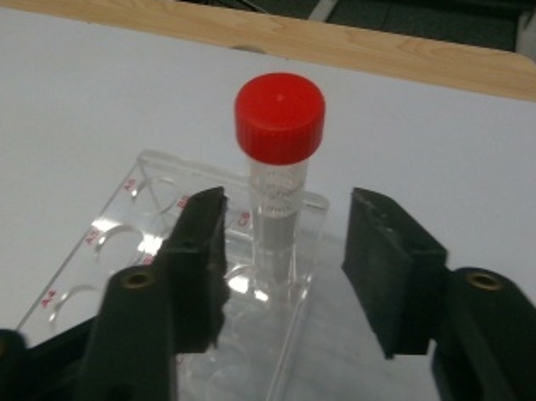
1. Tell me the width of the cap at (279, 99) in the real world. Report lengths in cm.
1.9 centimeters
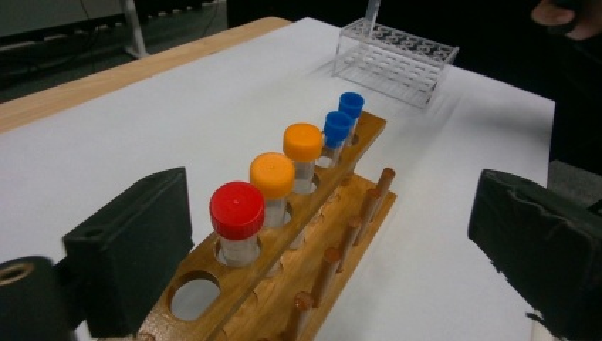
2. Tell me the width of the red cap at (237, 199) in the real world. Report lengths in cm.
2.0 centimeters
